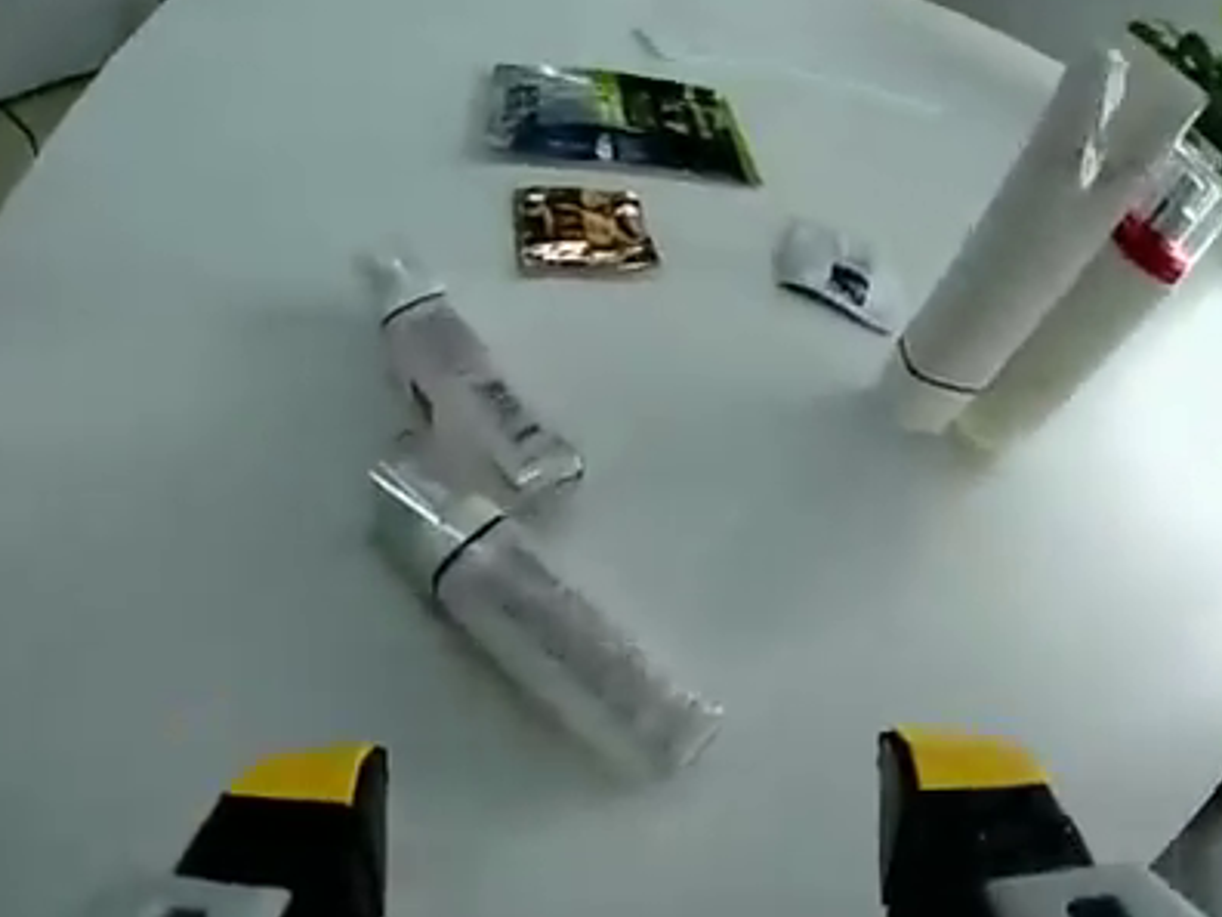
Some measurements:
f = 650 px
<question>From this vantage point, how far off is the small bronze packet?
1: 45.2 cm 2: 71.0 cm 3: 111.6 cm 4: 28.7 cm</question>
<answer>4</answer>
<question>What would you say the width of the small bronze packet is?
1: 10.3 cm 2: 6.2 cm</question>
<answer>2</answer>
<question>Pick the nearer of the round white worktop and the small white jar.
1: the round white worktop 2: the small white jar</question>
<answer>1</answer>
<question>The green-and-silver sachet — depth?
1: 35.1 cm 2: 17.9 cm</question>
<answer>1</answer>
